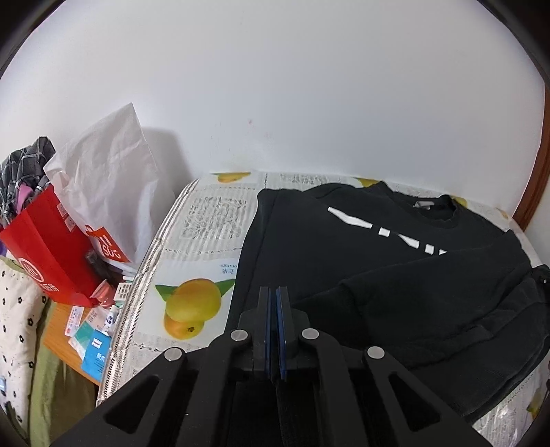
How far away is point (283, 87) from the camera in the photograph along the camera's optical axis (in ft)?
0.86

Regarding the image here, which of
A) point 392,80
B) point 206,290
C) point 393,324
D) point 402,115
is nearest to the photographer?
point 393,324

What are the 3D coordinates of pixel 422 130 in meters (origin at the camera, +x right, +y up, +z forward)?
(0.277, 0.197, 0.275)

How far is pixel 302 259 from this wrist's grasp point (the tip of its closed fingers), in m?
0.07

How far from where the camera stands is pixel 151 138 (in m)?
0.31

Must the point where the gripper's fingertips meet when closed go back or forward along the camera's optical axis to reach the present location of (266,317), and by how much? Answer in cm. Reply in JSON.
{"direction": "back", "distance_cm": 3.7}

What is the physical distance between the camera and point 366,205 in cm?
26.9

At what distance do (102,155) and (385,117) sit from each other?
456mm

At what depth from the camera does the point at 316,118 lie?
293mm

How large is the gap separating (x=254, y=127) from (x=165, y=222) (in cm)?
20.4

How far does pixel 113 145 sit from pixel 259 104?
0.24 metres

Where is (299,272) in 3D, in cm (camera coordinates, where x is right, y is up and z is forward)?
(2.5, -3.1, 18.8)

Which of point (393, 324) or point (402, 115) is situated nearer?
point (393, 324)

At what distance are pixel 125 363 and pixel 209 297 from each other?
4.40 inches

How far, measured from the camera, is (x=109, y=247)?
0.997 feet

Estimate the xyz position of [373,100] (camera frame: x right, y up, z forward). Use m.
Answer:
(0.164, 0.223, 0.258)

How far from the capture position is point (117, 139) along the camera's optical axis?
0.750ft

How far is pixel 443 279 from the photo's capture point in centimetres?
17.6

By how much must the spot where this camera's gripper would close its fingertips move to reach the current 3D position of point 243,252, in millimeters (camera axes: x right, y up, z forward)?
(-27, 21, 71)

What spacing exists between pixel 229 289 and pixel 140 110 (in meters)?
0.35

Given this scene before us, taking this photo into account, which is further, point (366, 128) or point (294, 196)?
point (366, 128)

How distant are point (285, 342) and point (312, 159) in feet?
1.08

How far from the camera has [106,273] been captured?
35.8cm

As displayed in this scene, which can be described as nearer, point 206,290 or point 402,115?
point 206,290

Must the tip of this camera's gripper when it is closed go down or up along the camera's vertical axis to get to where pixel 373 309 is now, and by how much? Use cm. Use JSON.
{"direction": "down", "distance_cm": 2.4}

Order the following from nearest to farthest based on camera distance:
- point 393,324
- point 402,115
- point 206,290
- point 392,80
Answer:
1. point 393,324
2. point 206,290
3. point 392,80
4. point 402,115

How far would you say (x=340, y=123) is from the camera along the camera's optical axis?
29.4 cm
